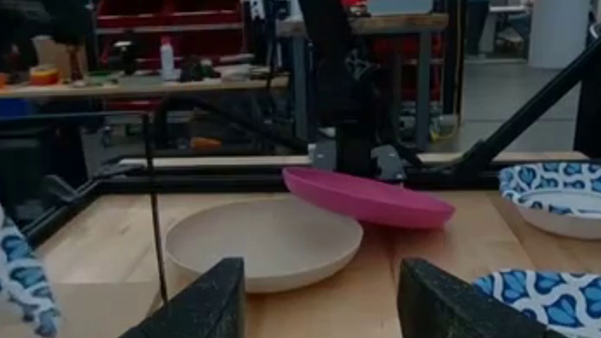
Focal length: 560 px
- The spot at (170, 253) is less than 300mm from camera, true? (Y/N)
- N
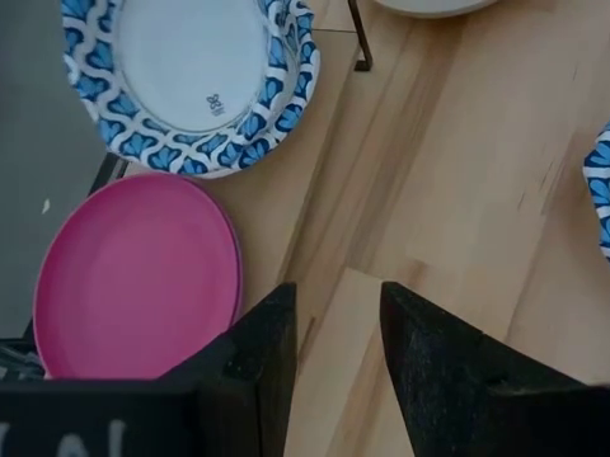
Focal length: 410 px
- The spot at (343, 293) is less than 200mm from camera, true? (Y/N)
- N
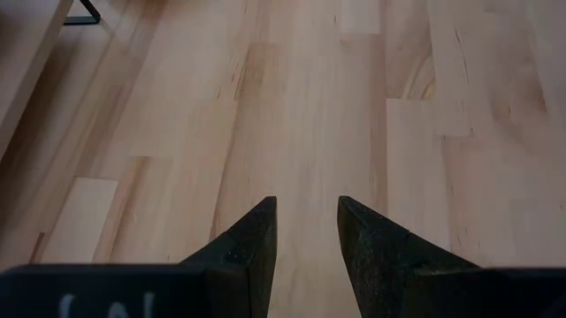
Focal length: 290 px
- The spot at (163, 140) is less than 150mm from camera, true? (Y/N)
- N
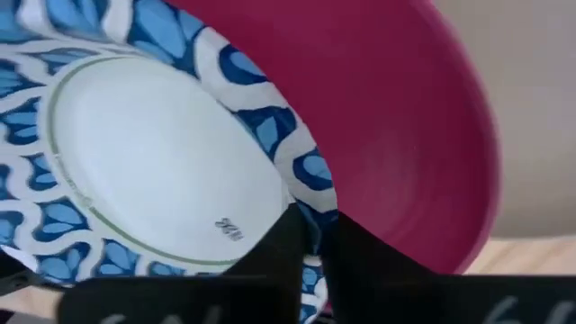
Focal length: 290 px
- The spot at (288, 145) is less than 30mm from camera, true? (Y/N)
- N
